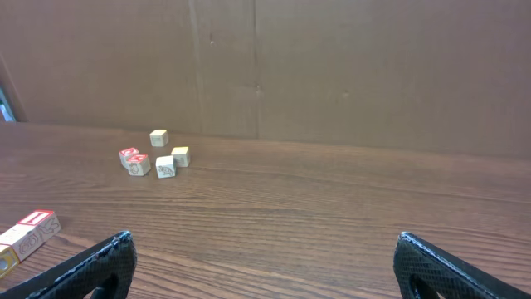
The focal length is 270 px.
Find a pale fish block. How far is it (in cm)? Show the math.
Pixel: (138, 163)
Edge pixels: (138, 154), (138, 175)
Apparent size = 175 - 154 = 21 px
Physical size ≈ 3.9 cm
Depth = focal length · physical size / apparent size = 270 · 3.9 / 21 = 50.1 cm
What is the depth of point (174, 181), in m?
0.487
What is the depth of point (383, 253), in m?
0.327
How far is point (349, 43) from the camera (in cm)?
52.2
